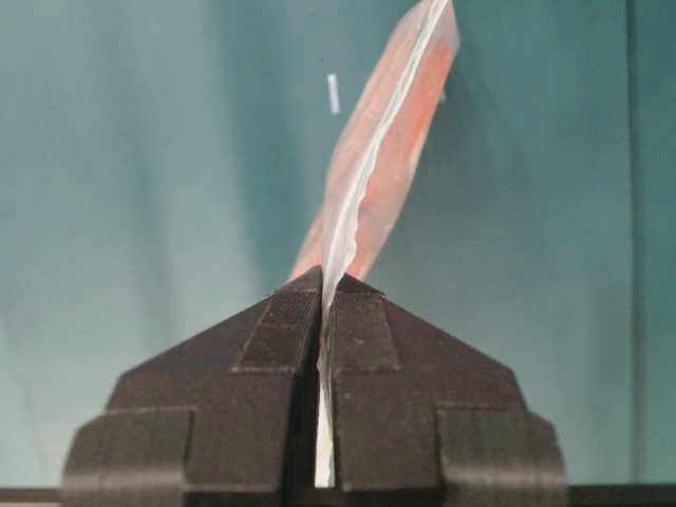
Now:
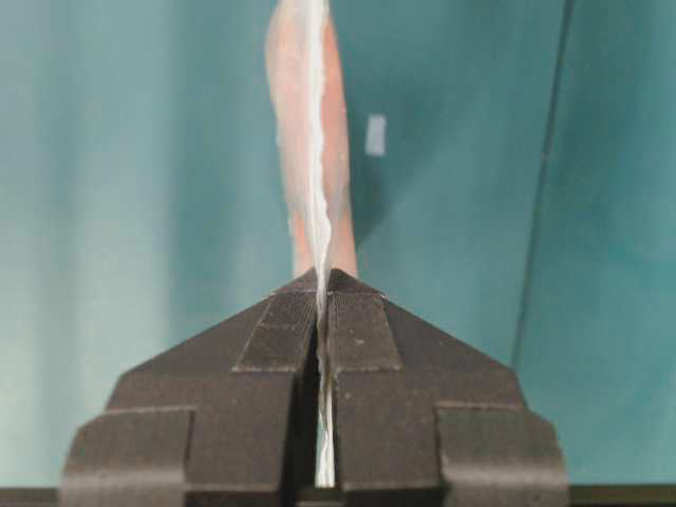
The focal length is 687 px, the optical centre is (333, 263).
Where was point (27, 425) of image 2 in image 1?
hidden
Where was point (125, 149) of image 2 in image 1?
[187, 146]
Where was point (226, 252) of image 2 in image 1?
[300, 234]
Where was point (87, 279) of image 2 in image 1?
[175, 279]
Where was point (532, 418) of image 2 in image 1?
on the gripper
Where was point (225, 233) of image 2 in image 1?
[296, 214]
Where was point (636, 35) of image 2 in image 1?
out of view
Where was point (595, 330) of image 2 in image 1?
out of view
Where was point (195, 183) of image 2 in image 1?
[258, 168]
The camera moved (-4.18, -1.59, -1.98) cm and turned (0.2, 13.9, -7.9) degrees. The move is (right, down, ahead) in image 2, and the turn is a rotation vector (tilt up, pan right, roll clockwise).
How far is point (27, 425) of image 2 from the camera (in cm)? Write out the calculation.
Same point in image 1: hidden, so can't triangulate
Estimated depth: about 37.0 cm
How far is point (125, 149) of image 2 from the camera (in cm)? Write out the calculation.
Same point in image 1: (187, 146)
Lens distortion: small
Without the rotation = (187, 146) rotated by (-0.2, -13.9, 7.9) degrees = (20, 106)
Parallax in x = 20 - 125 = -105 px
Pixels from centre = 20 - 333 = -313 px
Depth = (focal length * move right - pixels from centre * move ahead) / parallax = (687 * (-4.18) - (-313) * (-1.98)) / (-105) = (-2871.66 - 619.74) / (-105) = -3491.4 / (-105) = 33.3 cm
